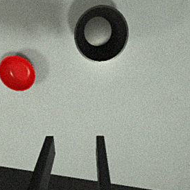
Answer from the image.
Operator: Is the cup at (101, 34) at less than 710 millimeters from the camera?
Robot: Yes.
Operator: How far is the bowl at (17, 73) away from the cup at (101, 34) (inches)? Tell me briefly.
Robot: The Euclidean distance from the bowl at (17, 73) to the cup at (101, 34) measures 8.5 inches.
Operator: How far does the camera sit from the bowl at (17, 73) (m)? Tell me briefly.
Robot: The camera sees the bowl at (17, 73) at a depth of 0.418 meters.
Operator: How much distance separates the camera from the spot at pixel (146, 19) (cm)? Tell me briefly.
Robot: The camera sees the spot at pixel (146, 19) at a depth of 39.4 centimeters.
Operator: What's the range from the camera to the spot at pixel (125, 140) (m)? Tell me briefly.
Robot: In this image, the depth of the spot at pixel (125, 140) is roughly 0.517 meters.
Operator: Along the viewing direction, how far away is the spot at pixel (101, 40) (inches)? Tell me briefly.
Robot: The camera is separated from the spot at pixel (101, 40) by 15.8 inches.
